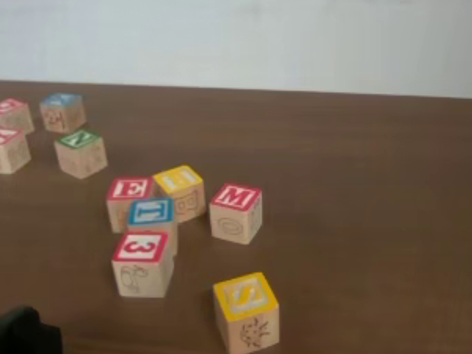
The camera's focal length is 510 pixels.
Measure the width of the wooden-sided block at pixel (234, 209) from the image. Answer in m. The span of the wooden-sided block at pixel (234, 209) from edge to edge is 0.037 metres.
